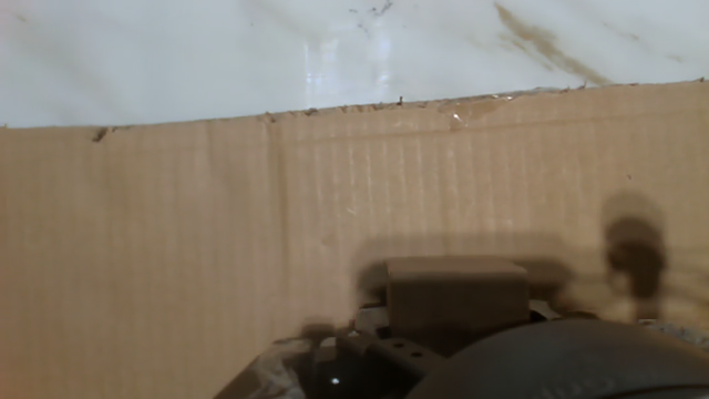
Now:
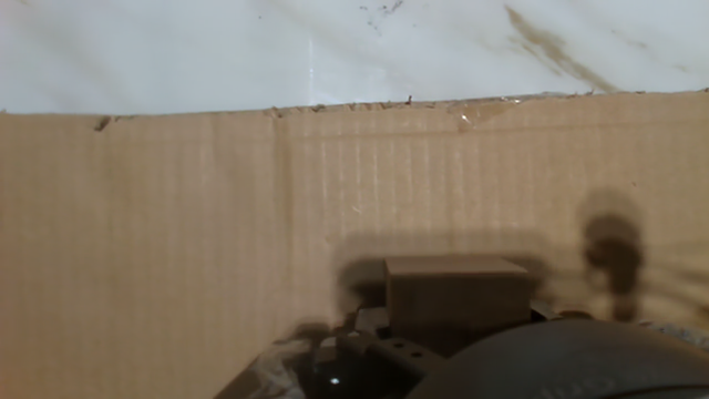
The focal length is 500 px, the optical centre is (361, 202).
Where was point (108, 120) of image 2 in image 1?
[105, 131]
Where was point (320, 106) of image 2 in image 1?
[313, 110]
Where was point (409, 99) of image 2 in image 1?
[400, 99]
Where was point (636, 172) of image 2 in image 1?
[631, 165]
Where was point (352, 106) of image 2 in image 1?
[344, 109]
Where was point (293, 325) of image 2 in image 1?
[293, 325]
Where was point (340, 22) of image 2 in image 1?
[330, 25]
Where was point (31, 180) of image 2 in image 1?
[33, 191]
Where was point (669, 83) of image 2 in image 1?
[663, 74]
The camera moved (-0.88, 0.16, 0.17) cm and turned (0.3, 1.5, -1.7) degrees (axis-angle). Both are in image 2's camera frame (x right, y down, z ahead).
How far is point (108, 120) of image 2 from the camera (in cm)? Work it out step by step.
Match in image 1: (105, 131)
Lens distortion: small
With the camera's turn undone = (105, 131) rotated by (-0.3, -1.5, 1.7) degrees = (91, 125)
Disparity in x = 91 - 108 = -17 px
Pixels from centre = 91 - 361 = -270 px
Depth = (focal length * move right - pixels from centre * move ahead) / disparity = (500 * (-0.88) - (-270) * 0.17) / (-17) = (-440 - (-45.9)) / (-17) = -394.1 / (-17) = 23.2 cm
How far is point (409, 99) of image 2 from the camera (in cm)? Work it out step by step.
Match in image 1: (400, 99)
Lens distortion: small
With the camera's turn undone = (400, 99) rotated by (-0.3, -1.5, 1.7) degrees = (390, 103)
Disparity in x = 390 - 409 = -19 px
Pixels from centre = 390 - 361 = 29 px
Depth = (focal length * move right - pixels from centre * move ahead) / disparity = (500 * (-0.88) - 29 * 0.17) / (-19) = (-440 - 4.93) / (-19) = -444.93 / (-19) = 23.4 cm
